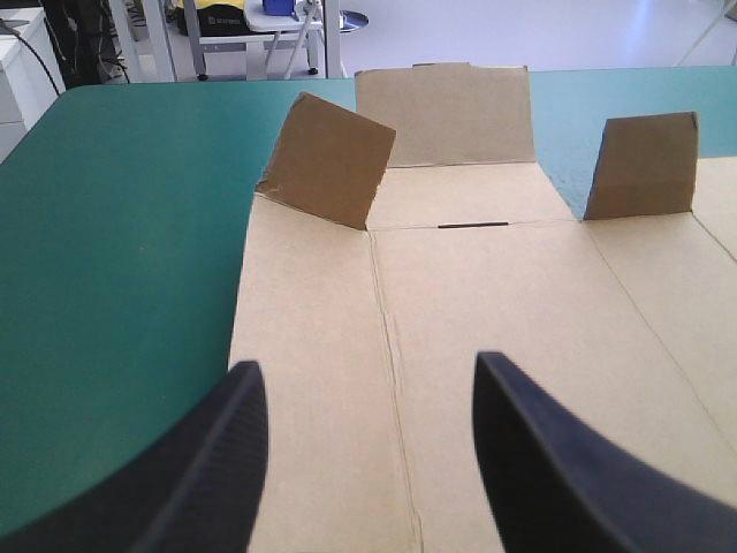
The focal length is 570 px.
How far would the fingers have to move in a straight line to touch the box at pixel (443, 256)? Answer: 32.9 centimeters
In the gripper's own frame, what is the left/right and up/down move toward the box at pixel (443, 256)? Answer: 6.3 centimeters right, then 9.1 centimeters down
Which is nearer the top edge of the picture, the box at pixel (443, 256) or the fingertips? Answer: the box at pixel (443, 256)
